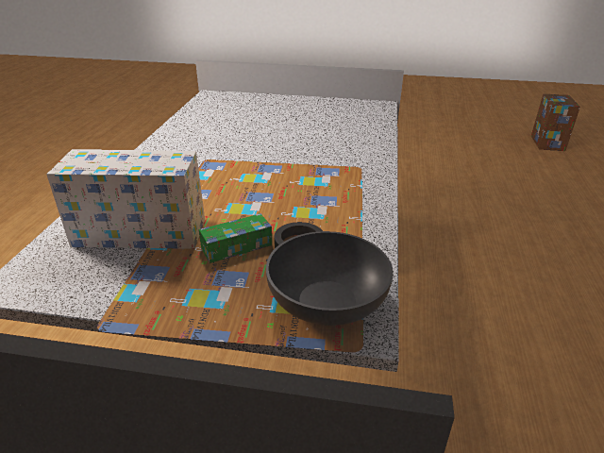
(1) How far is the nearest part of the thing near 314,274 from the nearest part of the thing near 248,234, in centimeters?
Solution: 9
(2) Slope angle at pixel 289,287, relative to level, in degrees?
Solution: 35
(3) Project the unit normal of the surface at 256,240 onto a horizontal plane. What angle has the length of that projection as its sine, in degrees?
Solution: 90
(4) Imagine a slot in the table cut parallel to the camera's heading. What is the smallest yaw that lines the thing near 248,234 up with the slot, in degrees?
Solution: 62
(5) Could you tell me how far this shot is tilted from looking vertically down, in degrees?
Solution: 57
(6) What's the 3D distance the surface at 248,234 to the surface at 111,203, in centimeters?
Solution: 27
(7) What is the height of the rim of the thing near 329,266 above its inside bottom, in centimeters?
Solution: 7
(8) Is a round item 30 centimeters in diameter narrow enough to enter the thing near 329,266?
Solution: No.
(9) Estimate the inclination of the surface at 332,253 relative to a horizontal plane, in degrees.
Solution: 56
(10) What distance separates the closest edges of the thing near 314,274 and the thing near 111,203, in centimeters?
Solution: 20
